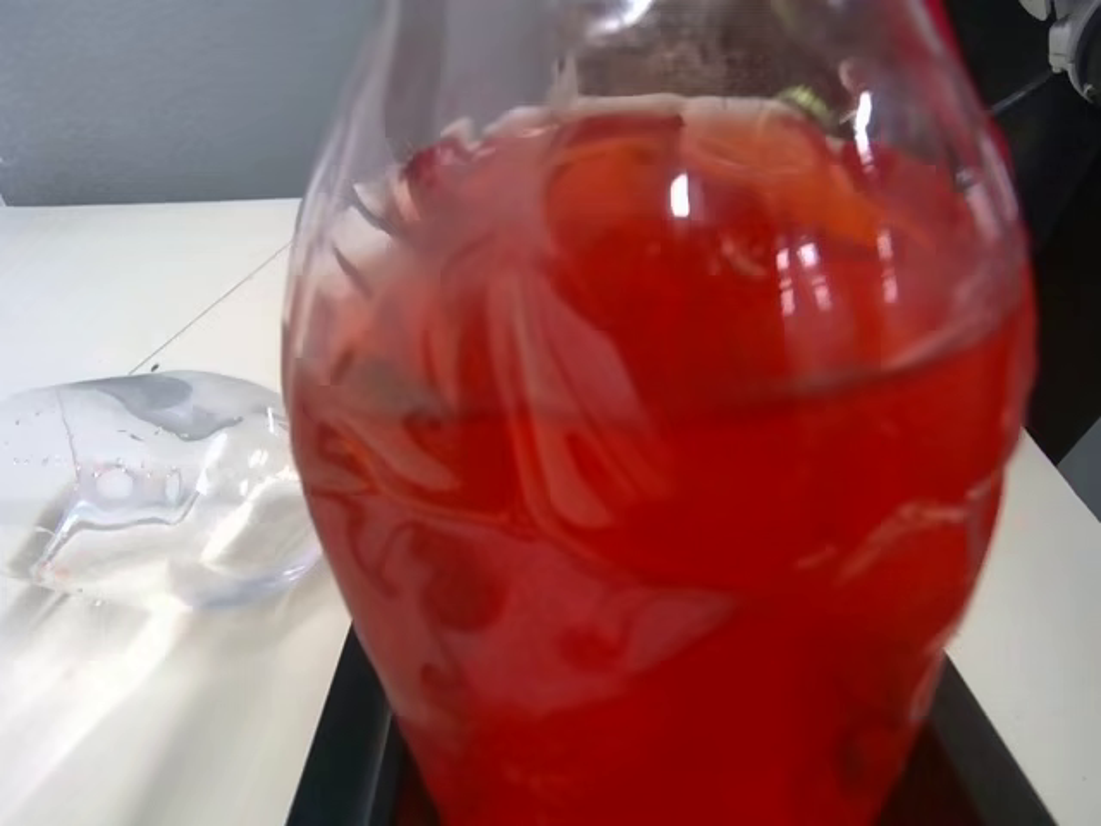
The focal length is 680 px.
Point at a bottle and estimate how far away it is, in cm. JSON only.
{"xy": [150, 486], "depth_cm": 20.4}
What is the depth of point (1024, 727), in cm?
16.7
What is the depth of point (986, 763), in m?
0.062
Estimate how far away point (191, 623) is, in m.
0.207
